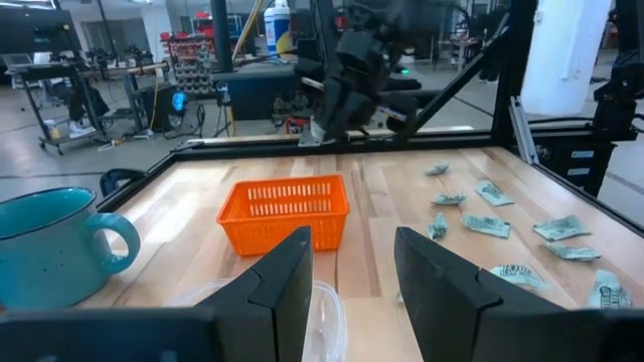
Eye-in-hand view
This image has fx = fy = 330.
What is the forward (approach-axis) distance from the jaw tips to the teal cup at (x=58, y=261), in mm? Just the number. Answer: 169
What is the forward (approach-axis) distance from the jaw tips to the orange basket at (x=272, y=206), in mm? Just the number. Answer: 334
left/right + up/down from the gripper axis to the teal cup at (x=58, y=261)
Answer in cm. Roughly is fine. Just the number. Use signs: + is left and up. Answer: [27, -12]
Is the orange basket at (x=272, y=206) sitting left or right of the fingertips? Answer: left
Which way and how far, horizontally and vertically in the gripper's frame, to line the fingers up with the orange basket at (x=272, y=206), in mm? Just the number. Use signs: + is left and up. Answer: [87, -135]
